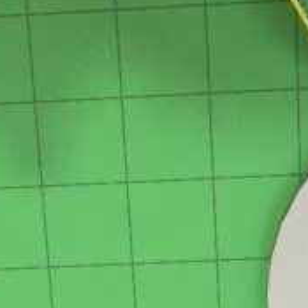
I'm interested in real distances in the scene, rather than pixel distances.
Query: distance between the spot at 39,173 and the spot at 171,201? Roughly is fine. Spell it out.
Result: Three centimetres
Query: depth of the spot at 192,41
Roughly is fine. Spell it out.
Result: Twenty-two centimetres
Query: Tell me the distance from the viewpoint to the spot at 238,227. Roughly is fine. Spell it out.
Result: Twenty-three centimetres
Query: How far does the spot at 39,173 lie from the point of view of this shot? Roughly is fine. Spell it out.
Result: Twenty-two centimetres
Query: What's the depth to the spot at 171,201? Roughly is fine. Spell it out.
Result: Twenty-three centimetres
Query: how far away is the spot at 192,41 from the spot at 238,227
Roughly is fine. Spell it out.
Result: Four centimetres
